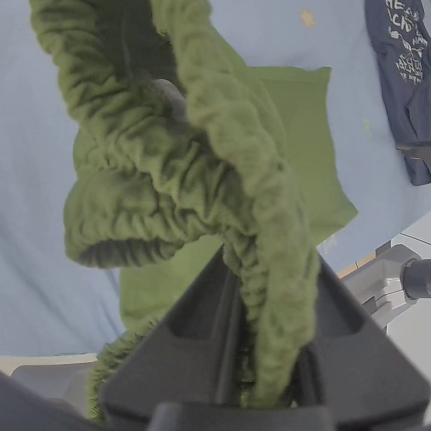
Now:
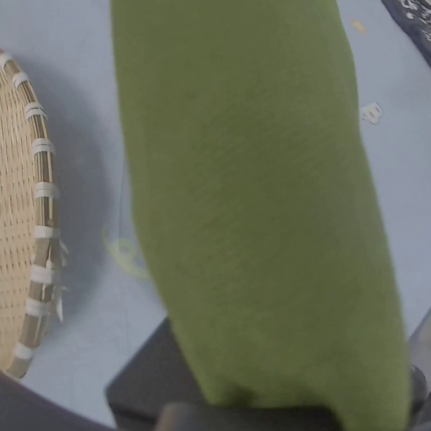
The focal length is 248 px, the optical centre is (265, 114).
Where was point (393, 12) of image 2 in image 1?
[372, 22]
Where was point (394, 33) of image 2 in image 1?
[355, 42]
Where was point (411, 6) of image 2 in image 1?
[402, 25]
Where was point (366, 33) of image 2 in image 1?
[313, 29]
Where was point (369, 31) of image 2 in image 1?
[319, 28]
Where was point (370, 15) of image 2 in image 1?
[335, 13]
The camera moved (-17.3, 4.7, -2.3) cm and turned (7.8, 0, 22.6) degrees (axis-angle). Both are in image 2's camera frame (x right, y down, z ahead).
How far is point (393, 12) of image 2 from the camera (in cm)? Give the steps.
Match in image 1: (372, 22)
Lens distortion: too large to triangulate
Depth ≈ 56.3 cm
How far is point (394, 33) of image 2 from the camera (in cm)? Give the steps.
Match in image 1: (355, 42)
Lens distortion: too large to triangulate
Depth ≈ 52.6 cm
